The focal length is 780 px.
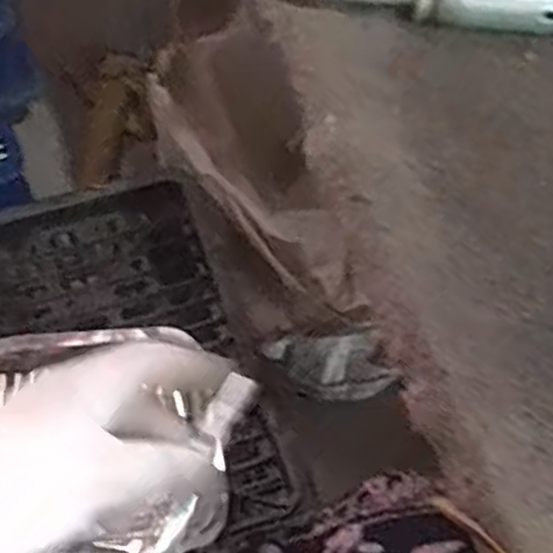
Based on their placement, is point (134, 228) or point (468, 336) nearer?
point (468, 336)

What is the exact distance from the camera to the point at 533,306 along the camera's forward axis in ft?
1.024

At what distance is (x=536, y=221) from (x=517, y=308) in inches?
1.68

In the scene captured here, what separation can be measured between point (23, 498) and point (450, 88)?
250 millimetres

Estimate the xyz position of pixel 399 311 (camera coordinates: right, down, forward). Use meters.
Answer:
(0.047, 0.014, 0.308)

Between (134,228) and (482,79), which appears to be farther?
(134,228)

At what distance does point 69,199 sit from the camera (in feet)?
2.263

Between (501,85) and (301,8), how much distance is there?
0.094 meters

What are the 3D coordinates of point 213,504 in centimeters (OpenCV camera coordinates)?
(-4.6, 16.6, 55.3)

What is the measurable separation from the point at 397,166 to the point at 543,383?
0.104 meters

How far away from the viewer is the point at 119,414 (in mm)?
334

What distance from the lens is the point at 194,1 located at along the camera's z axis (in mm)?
806

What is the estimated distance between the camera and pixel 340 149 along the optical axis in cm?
33.4

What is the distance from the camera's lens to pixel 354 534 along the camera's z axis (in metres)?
0.381

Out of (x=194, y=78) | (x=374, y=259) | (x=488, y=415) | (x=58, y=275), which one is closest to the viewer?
(x=488, y=415)

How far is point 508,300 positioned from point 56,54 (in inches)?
42.74

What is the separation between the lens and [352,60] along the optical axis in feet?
1.170

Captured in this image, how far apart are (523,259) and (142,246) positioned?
430 millimetres

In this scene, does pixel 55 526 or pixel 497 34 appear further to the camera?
pixel 497 34

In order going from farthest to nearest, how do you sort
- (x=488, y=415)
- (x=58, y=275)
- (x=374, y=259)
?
1. (x=58, y=275)
2. (x=374, y=259)
3. (x=488, y=415)

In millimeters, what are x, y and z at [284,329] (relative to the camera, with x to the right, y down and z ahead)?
(7, 51, 754)

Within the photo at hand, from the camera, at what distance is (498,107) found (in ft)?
1.182

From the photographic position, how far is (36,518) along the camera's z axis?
11.47 inches
